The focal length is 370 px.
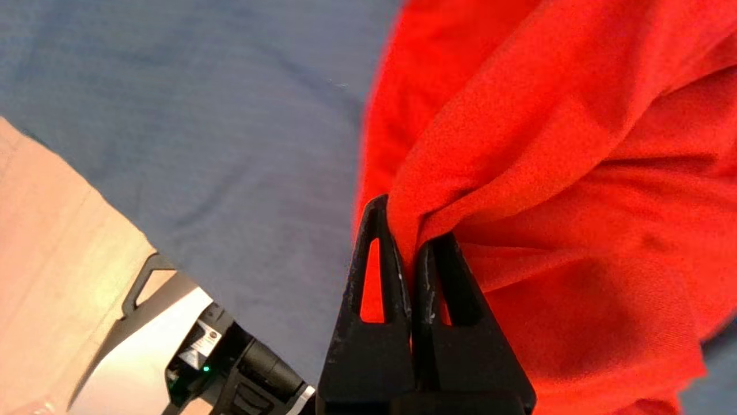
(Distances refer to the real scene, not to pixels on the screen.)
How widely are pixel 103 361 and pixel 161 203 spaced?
0.610 m

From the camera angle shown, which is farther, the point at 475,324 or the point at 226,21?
the point at 226,21

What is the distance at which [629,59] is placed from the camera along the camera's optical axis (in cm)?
11.0

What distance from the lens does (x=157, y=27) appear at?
193 mm

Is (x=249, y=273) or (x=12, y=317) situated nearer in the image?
(x=249, y=273)

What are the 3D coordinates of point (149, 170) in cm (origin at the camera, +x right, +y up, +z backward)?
(-13.4, 2.3, -22.4)

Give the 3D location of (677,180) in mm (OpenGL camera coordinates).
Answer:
(102, 9, -121)

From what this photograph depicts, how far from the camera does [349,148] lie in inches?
7.30

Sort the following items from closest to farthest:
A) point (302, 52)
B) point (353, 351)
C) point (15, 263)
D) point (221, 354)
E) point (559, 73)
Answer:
point (353, 351) < point (559, 73) < point (302, 52) < point (221, 354) < point (15, 263)

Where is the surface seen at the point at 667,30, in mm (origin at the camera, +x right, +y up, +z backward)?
(87, 52, -106)

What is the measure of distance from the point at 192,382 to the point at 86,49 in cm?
61.6

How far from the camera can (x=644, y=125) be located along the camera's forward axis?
0.121 m

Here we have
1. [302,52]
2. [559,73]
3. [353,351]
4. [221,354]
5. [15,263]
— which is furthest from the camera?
[15,263]

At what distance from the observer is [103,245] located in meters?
0.985

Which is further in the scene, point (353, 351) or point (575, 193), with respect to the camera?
point (575, 193)

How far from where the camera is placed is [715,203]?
12.3 centimetres

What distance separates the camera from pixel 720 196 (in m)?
0.122

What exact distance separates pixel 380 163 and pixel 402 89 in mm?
31

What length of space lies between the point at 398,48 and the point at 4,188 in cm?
128.5

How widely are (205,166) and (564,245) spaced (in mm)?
183

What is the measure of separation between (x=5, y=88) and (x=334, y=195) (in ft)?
0.758

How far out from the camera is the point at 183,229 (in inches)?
8.89

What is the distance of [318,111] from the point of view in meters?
0.185
